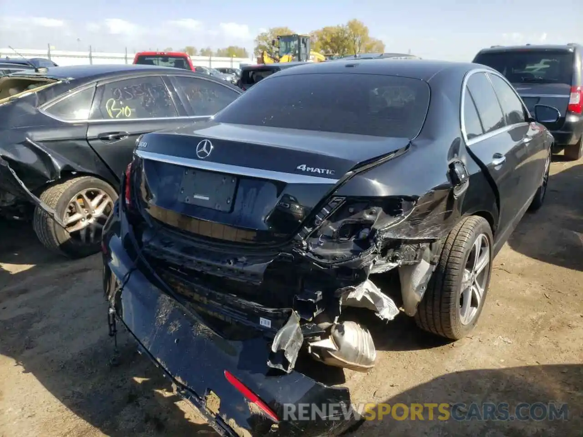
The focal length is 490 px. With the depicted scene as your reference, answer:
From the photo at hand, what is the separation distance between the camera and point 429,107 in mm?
2695

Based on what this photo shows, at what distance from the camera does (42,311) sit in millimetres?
3531

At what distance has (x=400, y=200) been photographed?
6.89 feet

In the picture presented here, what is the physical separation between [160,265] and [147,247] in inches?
5.0

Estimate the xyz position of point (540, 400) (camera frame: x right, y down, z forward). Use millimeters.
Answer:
(1305, 957, 2549)

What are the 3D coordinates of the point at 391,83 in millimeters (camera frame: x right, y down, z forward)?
(602, -813, 2938)

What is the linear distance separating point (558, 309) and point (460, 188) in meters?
1.64

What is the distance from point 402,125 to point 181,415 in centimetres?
189

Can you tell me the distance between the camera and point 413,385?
8.78ft

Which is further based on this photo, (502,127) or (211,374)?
(502,127)

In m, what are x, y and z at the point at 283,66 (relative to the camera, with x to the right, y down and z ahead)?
(-0.18, -3.21, 10.28)

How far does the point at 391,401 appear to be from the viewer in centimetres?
256

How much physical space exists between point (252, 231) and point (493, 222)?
6.35 ft

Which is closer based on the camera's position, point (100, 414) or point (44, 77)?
point (100, 414)

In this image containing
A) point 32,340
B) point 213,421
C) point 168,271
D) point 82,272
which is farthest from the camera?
point 82,272

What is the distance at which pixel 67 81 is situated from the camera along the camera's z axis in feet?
14.5

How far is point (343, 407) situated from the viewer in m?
1.94

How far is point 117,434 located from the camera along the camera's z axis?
7.71ft

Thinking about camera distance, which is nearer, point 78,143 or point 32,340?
point 32,340

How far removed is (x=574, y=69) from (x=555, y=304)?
5.32 meters

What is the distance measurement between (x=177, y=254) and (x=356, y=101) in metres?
1.39

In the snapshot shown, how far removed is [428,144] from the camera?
2451mm

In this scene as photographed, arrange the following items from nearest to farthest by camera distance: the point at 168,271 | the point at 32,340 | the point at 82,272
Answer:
the point at 168,271 < the point at 32,340 < the point at 82,272
